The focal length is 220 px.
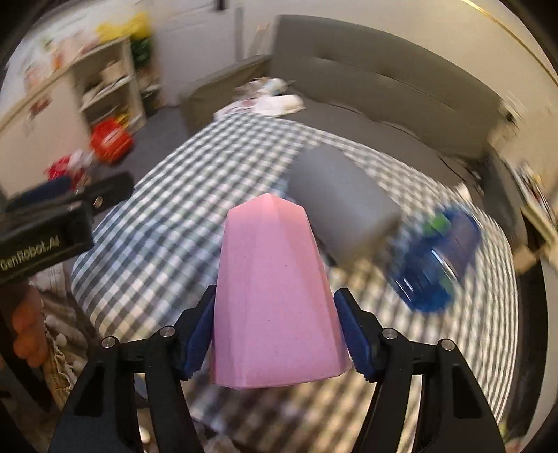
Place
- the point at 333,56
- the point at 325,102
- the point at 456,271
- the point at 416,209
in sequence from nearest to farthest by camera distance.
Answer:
1. the point at 456,271
2. the point at 416,209
3. the point at 333,56
4. the point at 325,102

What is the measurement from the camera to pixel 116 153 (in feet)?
3.242

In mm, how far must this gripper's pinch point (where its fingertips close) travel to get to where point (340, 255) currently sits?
56

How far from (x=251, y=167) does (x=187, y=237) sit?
118mm

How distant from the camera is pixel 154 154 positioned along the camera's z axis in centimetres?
108.8

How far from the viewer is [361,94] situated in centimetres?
76.5

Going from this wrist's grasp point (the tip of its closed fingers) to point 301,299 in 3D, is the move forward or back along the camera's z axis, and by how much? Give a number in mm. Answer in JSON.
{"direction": "back", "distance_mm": 45}

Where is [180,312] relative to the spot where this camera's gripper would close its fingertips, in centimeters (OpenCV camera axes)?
(-8.0, 2.6, 2.3)

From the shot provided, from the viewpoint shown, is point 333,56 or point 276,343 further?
point 333,56

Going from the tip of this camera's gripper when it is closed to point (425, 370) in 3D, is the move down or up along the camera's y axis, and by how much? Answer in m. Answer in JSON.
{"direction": "down", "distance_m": 0.016}

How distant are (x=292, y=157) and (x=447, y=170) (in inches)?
31.21

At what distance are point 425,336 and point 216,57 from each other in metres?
1.606

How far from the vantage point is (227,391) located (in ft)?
0.400

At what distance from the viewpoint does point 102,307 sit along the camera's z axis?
0.143 meters

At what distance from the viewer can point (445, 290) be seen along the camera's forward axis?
0.118 m

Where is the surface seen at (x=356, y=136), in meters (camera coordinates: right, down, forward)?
(0.286, -0.360, 0.697)

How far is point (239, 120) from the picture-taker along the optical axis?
0.323 metres

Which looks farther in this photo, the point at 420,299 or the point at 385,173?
the point at 385,173

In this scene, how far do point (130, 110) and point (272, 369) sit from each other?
192.4cm

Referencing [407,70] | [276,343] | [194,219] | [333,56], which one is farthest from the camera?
[333,56]

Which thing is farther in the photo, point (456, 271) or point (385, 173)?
point (385, 173)

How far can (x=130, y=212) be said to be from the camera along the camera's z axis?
0.205 meters

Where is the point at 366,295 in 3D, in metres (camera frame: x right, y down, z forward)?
(0.076, 0.053, 0.170)

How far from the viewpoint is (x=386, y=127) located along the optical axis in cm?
77.5

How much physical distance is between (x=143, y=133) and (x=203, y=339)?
68.54 inches

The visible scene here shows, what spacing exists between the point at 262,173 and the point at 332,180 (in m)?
0.112

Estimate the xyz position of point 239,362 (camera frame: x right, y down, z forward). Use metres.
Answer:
(-0.015, 0.047, 0.069)
